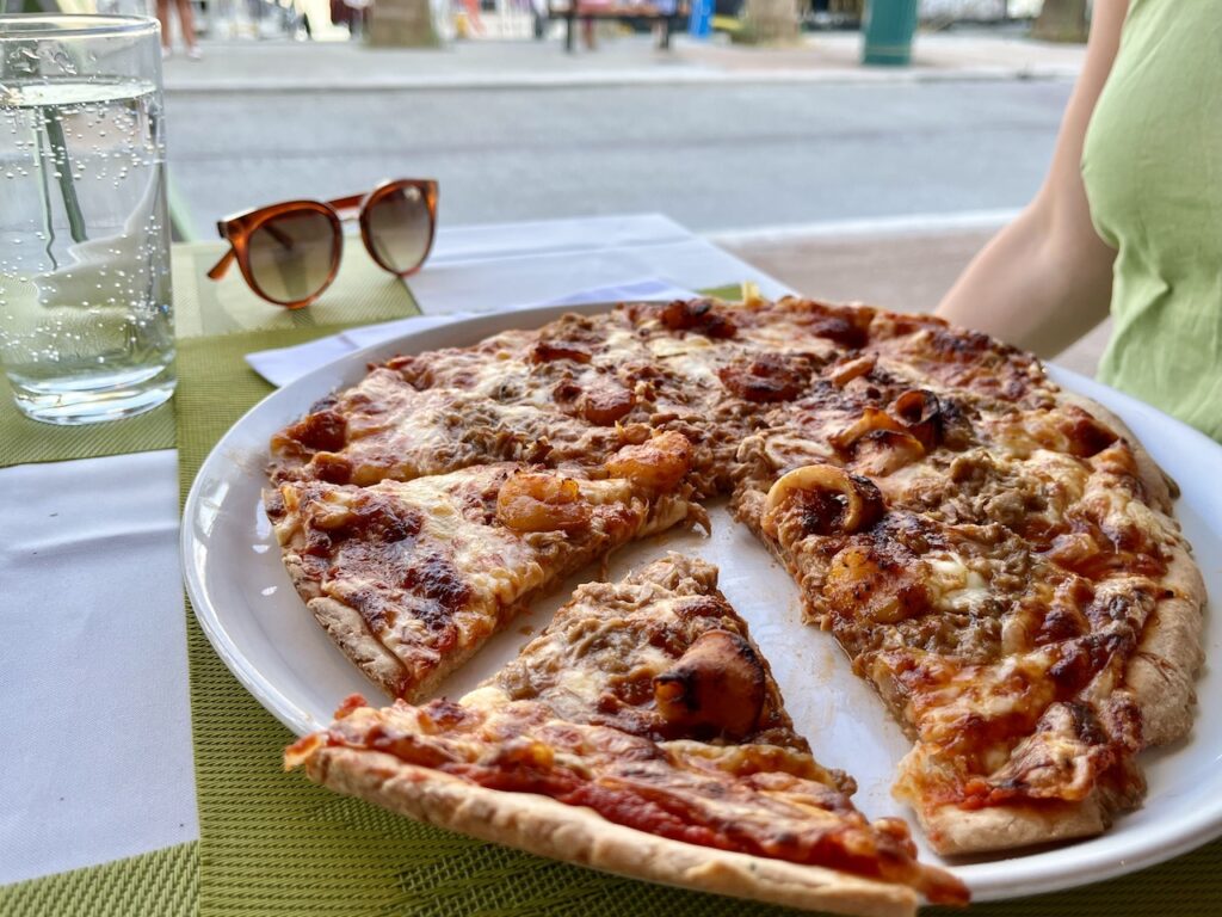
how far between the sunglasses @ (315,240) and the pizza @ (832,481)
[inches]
12.9

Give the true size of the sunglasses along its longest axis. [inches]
4.5

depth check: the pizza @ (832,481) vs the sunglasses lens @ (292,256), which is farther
sunglasses lens

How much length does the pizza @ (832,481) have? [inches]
13.1

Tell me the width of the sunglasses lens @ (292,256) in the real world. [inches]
1.9

